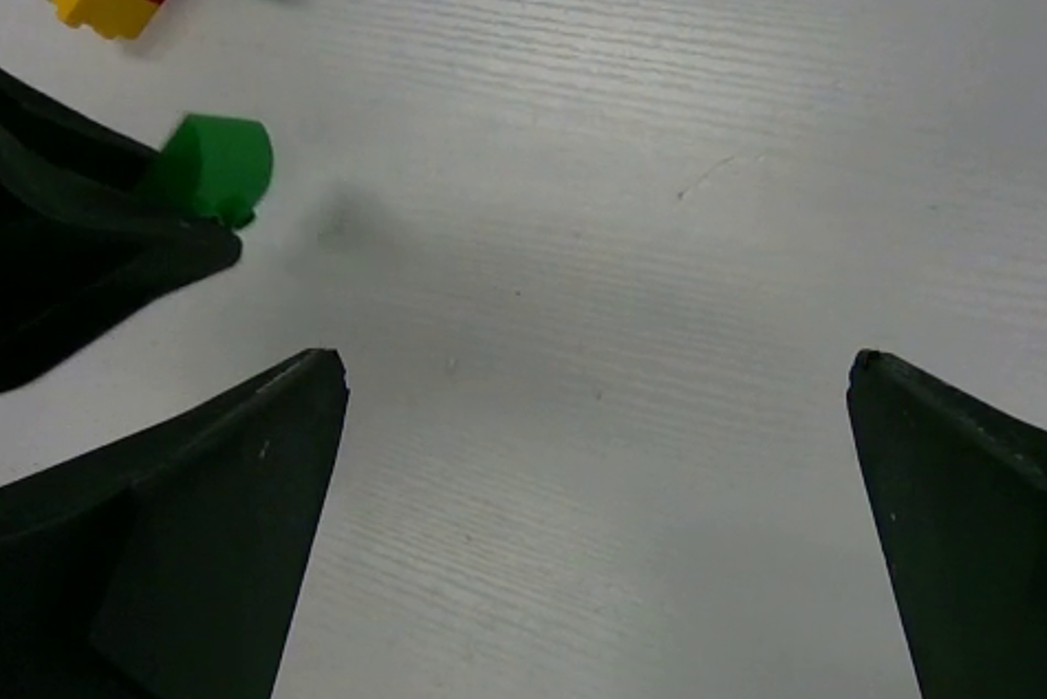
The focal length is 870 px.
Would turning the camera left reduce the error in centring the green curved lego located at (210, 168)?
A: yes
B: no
A
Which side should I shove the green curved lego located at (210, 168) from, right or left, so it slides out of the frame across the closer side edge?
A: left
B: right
B
